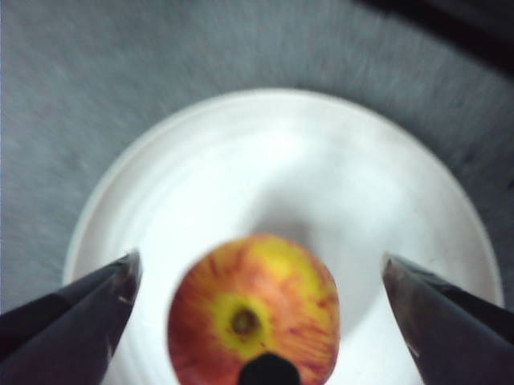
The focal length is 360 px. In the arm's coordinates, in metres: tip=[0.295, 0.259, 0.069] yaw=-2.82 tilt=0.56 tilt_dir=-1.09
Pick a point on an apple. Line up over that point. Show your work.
Apple: pixel (259, 296)
Where the gripper would land: (263, 261)
Error right in the picture ~ -0.001 m
Error up in the picture ~ -0.012 m
Picture right, in the arm's axes = (cos(yaw), sin(yaw)) = (cos(-2.82), sin(-2.82)) = (-0.949, -0.316)
Picture up, in the arm's axes = (-sin(yaw), cos(yaw)) = (0.316, -0.949)
Move = error right * picture right + error up * picture up = -0.001 * (-0.949, -0.316) + (-0.012) * (0.316, -0.949) = (-0.003, 0.012) m
New position = tip + move = (0.295, 0.259) + (-0.003, 0.012) = (0.292, 0.271) m
Distance to move = sqrt((-0.003)**2 + 0.012**2) = 0.012 m
Lined up already (within 0.02 m)? 0.012 < 0.02, so yes
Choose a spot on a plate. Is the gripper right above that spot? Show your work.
Plate: pixel (307, 168)
Where the gripper would land: (263, 261)
Error right in the picture ~ 0.018 m
Error up in the picture ~ 0.048 m
Picture right, in the arm's axes = (cos(yaw), sin(yaw)) = (cos(-2.82), sin(-2.82)) = (-0.949, -0.316)
Picture up, in the arm's axes = (-sin(yaw), cos(yaw)) = (0.316, -0.949)
Move = error right * picture right + error up * picture up = 0.018 * (-0.949, -0.316) + 0.048 * (0.316, -0.949) = (-0.002, -0.051) m
New position = tip + move = (0.295, 0.259) + (-0.002, -0.051) = (0.293, 0.208) m
Distance to move = sqrt((-0.002)**2 + (-0.051)**2) = 0.051 m
Lined up (within 0.02 m)? 0.051 >= 0.02, so no
